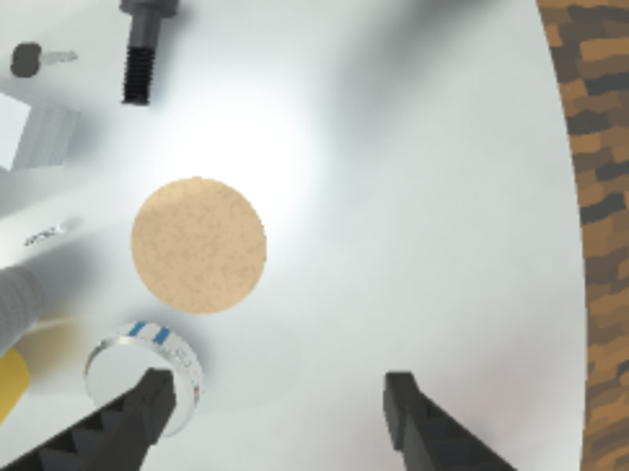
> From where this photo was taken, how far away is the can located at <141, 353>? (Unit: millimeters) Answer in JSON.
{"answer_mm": 277}
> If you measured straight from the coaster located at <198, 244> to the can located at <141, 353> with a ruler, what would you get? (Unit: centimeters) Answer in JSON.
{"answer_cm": 8.3}
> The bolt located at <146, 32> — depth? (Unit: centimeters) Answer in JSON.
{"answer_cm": 24.6}
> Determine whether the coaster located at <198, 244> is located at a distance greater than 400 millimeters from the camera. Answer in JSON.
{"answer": false}
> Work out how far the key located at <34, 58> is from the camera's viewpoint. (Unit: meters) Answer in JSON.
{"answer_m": 0.268}
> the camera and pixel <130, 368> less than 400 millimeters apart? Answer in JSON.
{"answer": true}
